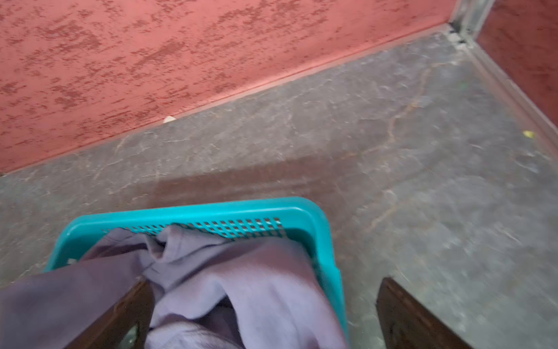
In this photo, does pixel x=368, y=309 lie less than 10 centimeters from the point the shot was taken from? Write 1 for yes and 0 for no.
0
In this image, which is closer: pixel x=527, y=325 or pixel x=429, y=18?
Pixel x=527, y=325.
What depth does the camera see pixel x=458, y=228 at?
28.8 centimeters.
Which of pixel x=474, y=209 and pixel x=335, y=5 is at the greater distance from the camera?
Pixel x=335, y=5.
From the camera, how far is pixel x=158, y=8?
33.2 centimeters.
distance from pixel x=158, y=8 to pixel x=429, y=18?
47.2 centimeters.
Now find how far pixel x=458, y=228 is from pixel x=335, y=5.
35.4 centimeters.
